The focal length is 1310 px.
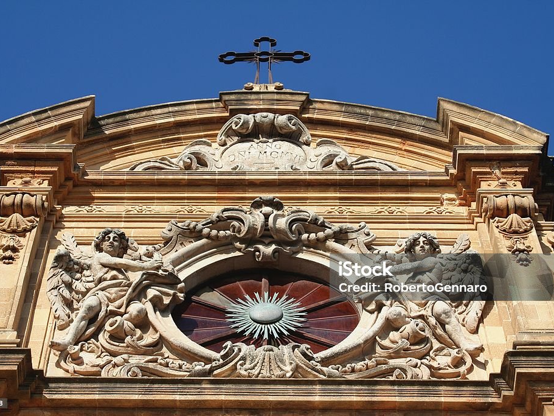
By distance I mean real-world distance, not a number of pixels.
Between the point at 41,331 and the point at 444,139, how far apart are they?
20.9 feet

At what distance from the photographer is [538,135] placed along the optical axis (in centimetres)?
1671

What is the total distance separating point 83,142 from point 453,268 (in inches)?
217

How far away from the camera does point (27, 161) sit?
16262 mm

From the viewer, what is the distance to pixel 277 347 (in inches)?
553

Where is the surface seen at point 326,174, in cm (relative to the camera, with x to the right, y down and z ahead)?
(62, -42, 1660)

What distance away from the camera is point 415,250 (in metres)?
15.1

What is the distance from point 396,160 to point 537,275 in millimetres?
3548

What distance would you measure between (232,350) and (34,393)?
204 cm

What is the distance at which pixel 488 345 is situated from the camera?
13991 mm

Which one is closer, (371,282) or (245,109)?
(371,282)

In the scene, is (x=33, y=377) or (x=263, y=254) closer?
(x=33, y=377)

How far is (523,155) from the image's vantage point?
1632 centimetres

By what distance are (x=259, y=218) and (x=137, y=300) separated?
1929 mm

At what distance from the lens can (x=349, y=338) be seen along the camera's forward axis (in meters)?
13.9

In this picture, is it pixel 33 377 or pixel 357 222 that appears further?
pixel 357 222

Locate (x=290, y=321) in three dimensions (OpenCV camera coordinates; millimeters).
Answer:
(157, 1277, 14720)

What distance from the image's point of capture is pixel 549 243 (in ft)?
51.3

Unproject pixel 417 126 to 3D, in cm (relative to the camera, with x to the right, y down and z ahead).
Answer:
(191, -110, 1779)

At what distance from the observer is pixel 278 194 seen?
16391 millimetres

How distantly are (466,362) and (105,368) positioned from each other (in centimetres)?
376
